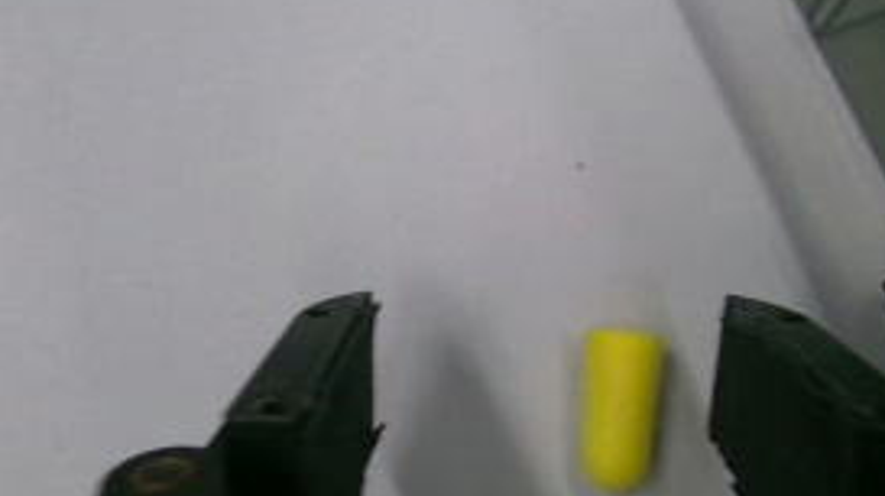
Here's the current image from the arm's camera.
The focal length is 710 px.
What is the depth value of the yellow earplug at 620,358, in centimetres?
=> 11 centimetres
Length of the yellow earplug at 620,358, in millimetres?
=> 24 millimetres
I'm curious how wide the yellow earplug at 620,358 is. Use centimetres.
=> 1 centimetre
